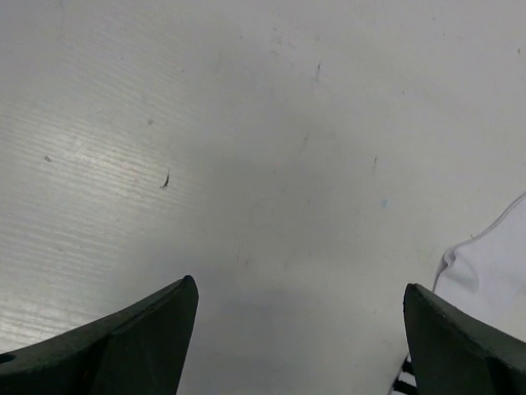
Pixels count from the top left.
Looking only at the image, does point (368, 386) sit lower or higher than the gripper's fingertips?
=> lower
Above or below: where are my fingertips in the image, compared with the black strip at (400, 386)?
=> above
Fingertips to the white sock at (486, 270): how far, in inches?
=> 11.8
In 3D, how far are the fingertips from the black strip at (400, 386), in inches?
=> 9.8
